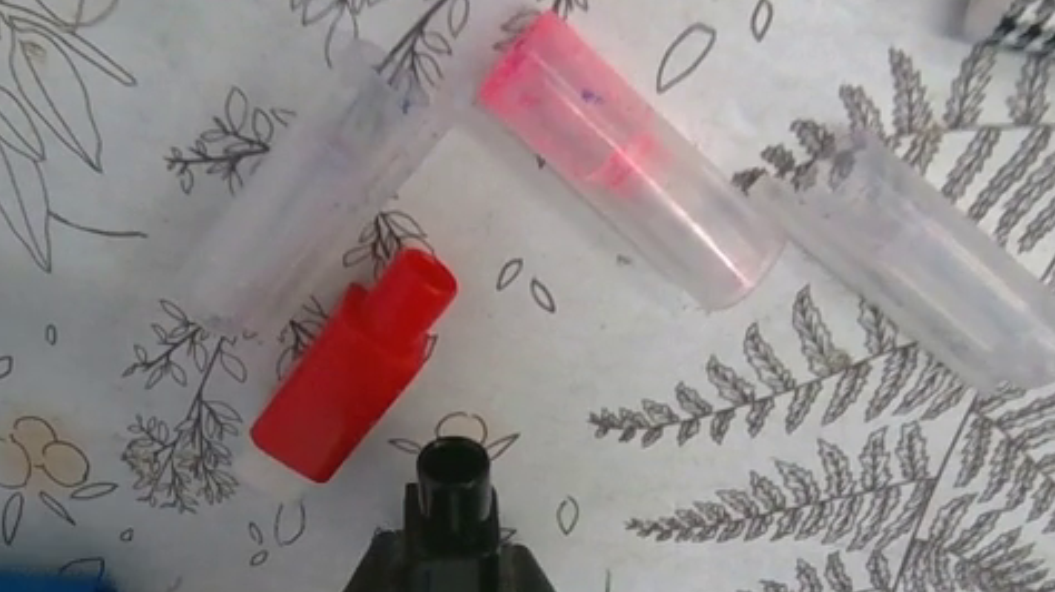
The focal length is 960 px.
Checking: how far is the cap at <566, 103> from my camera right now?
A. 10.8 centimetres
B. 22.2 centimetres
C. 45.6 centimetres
A.

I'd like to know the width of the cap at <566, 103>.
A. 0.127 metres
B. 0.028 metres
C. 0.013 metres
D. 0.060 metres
C.

